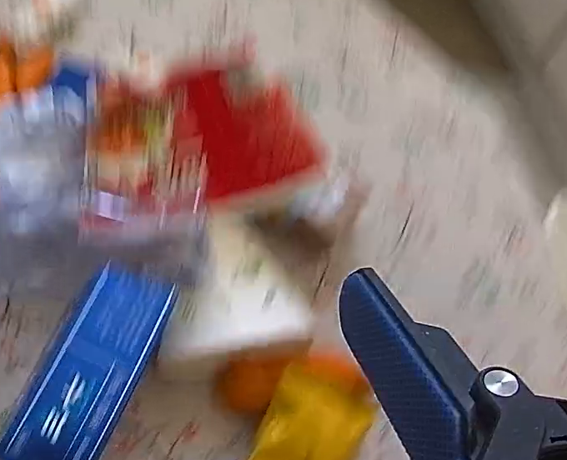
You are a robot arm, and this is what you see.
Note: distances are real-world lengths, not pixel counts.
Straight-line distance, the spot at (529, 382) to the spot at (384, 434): 14.4 cm.
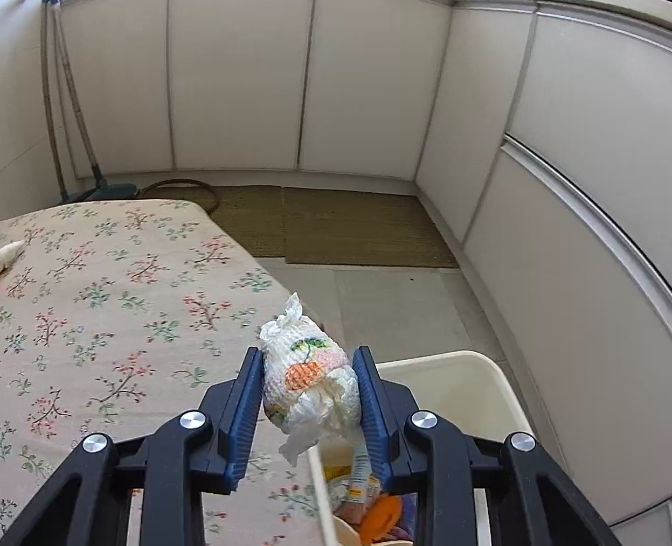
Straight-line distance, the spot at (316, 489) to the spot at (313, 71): 94.9 cm.
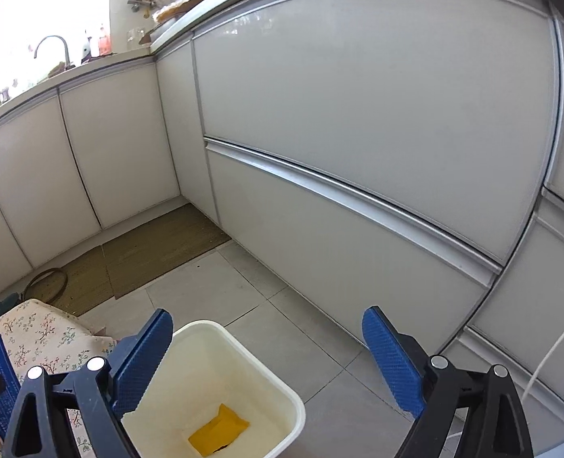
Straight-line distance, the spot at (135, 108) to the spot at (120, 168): 25.2 cm.
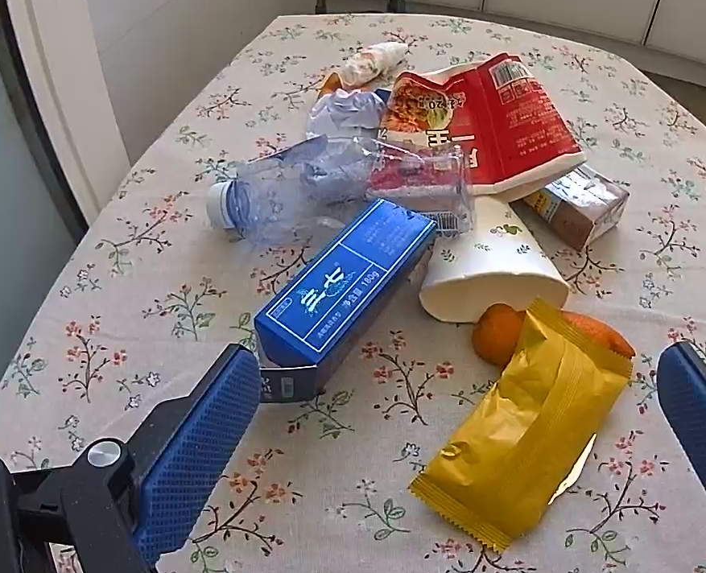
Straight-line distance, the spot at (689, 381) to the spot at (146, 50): 65.0 cm.
